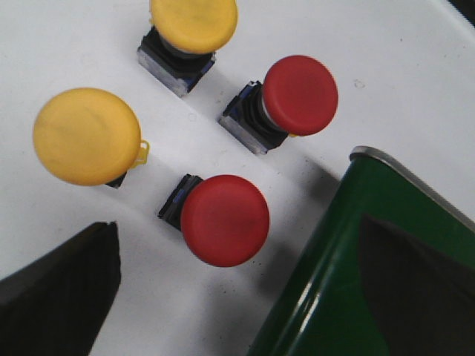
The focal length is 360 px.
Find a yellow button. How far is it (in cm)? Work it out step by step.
Pixel: (198, 26)
Opposite edges: (155, 27), (235, 27)
Apparent size = 235 − 155 = 80 px
Actual size ≈ 3.5 cm
Distance from the camera = focal length × actual size ÷ apparent size = 360 × 3.5 ÷ 80 = 15.8 cm
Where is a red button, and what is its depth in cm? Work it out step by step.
Pixel: (225, 213)
Opposite edges: (225, 175), (225, 266)
Apparent size = 266 − 175 = 91 px
Actual size ≈ 3.8 cm
Distance from the camera = focal length × actual size ÷ apparent size = 360 × 3.8 ÷ 91 = 15.0 cm
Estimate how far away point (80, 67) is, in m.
0.21
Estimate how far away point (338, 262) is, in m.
0.17
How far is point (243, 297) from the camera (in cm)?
22.6
